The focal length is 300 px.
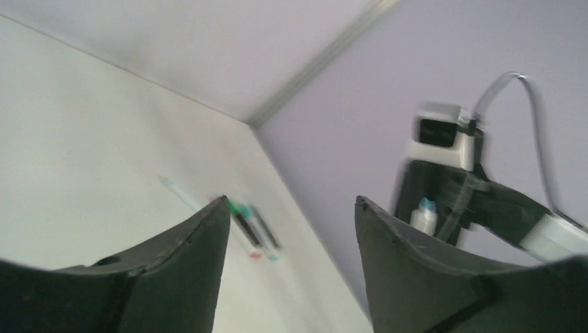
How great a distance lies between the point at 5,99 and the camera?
33.5 cm

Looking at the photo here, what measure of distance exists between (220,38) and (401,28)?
1.643 feet

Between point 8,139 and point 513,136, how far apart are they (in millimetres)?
898

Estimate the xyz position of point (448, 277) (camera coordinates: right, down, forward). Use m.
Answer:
(0.030, 0.022, 0.059)

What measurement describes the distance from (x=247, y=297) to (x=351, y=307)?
342 millimetres

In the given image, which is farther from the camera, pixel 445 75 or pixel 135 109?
pixel 445 75

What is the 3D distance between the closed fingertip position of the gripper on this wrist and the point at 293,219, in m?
0.610

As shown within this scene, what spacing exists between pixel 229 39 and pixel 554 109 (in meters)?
0.757

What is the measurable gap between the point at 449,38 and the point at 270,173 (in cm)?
59.3

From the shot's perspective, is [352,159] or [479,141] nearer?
[479,141]

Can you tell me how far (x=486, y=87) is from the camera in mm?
727

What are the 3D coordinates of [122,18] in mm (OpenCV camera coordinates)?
(-308, -266, 526)

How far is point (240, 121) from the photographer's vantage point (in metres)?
0.948

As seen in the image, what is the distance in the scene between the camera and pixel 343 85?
874mm

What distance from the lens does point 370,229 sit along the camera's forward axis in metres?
0.118

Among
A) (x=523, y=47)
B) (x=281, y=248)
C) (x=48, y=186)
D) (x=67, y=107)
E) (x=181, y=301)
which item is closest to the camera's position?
(x=181, y=301)

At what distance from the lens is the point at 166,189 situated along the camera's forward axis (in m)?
0.447

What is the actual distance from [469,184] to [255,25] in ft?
1.982

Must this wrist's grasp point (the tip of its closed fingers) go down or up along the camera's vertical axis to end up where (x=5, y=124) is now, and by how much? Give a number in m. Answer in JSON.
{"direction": "up", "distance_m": 0.064}

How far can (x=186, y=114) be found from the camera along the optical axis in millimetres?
650

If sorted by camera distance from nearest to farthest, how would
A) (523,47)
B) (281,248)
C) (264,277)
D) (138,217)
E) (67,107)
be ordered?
(138,217)
(67,107)
(264,277)
(281,248)
(523,47)

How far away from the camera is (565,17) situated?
680 mm

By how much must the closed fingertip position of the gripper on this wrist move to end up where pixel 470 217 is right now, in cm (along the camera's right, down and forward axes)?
(19.8, 3.8, 18.3)

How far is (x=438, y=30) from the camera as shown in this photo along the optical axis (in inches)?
31.04

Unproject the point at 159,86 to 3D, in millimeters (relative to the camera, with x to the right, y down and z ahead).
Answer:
(-292, -174, 636)

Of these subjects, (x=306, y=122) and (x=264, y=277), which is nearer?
(x=264, y=277)

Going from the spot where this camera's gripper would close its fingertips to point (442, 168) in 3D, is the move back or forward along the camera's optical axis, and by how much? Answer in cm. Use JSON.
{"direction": "forward", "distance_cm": 13.3}
